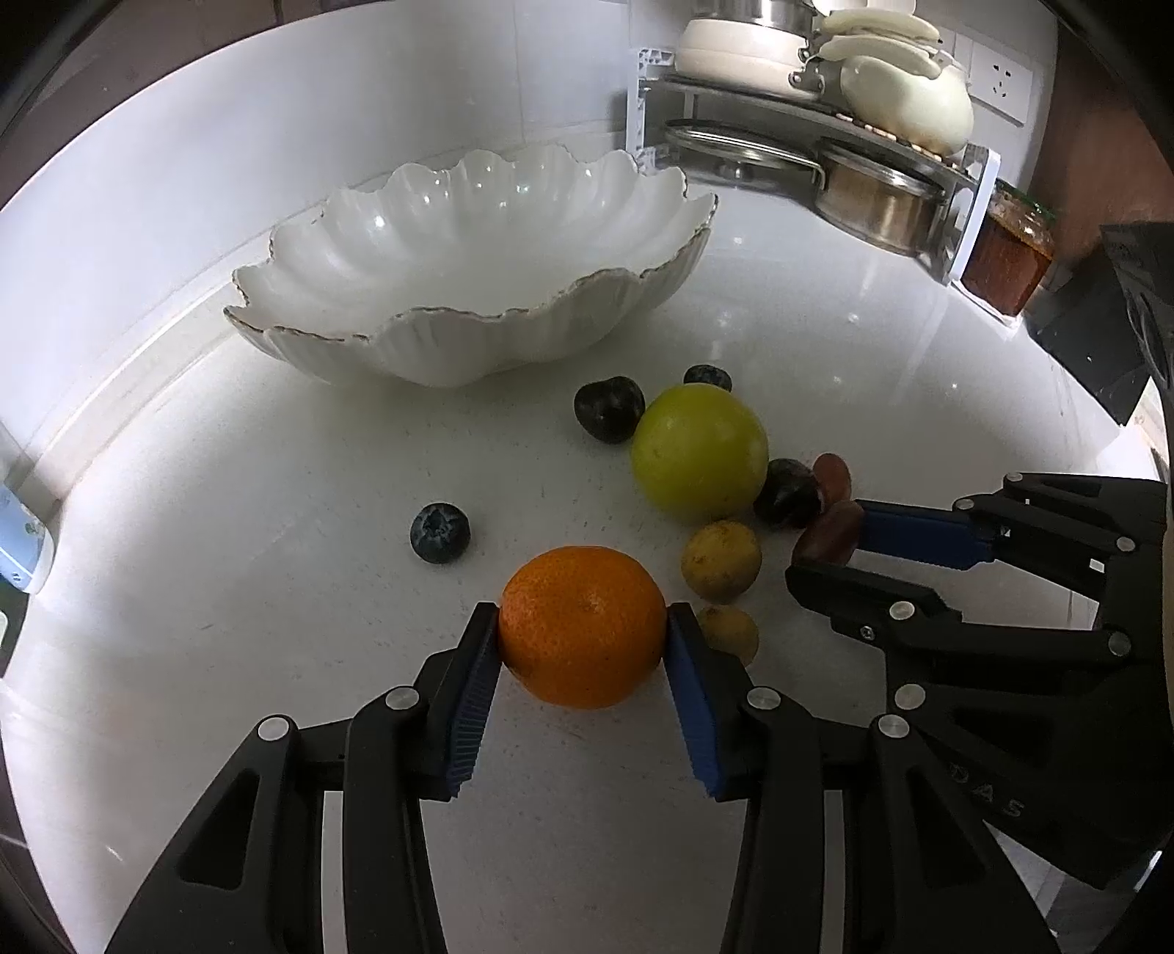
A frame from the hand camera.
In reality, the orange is 4 cm wide.
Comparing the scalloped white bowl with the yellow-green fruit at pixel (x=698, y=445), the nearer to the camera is the yellow-green fruit.
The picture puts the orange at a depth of 10 cm.
